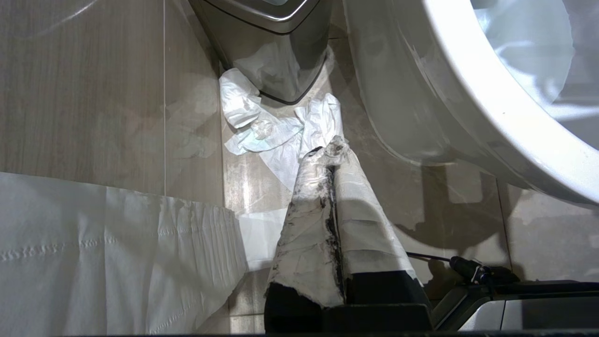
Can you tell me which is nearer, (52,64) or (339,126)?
(52,64)

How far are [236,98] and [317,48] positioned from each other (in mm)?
220

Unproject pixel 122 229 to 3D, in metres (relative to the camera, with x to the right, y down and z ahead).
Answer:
(-0.087, 0.028, 0.147)

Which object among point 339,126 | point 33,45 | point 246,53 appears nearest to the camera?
point 33,45

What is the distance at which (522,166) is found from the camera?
0.261m

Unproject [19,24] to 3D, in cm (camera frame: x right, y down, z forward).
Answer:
(-20.4, -10.7, 21.9)

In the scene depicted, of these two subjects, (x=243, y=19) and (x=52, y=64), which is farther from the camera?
(x=243, y=19)

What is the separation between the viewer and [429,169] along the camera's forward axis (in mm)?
674

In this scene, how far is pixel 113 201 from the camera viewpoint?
142mm

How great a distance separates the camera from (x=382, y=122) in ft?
2.176

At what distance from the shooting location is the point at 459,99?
0.896ft

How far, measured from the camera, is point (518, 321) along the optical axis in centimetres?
40.8

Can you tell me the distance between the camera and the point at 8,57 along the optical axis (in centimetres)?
20.9

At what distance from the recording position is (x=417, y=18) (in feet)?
0.894

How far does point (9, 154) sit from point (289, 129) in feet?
1.760

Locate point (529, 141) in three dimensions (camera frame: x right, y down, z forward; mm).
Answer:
(184, -25, 245)

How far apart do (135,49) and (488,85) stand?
381 millimetres

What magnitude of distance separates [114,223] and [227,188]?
22.53 inches

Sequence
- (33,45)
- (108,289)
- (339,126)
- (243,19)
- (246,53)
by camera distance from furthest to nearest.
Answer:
(339,126) → (246,53) → (243,19) → (33,45) → (108,289)

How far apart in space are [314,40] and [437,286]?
0.568 meters

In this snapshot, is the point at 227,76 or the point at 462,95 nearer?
the point at 462,95

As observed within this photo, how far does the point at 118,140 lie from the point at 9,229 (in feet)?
0.869

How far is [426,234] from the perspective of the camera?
25.44 inches
